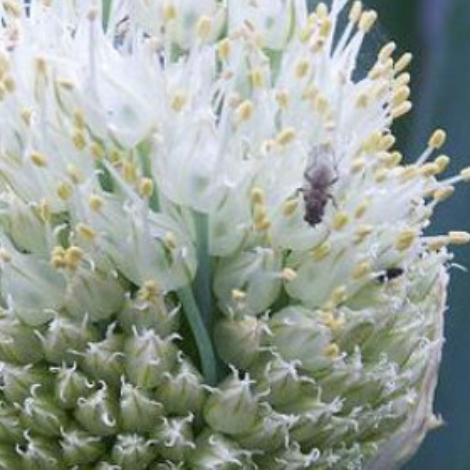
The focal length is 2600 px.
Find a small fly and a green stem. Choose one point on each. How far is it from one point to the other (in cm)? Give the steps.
Small fly: at (318, 183), depth ≈ 21.0 cm
Green stem: at (202, 304), depth ≈ 21.2 cm
Difference across the image ≈ 1.4 cm
Depth difference = 21.2 - 21.0 = 0.2 cm
Total distance = sqrt(difference across the image^2 + depth difference^2) = sqrt(1.4^2 + 0.2^2) = 1.4 cm
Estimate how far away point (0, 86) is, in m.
0.212
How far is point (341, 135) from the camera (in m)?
0.218
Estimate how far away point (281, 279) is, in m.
0.211
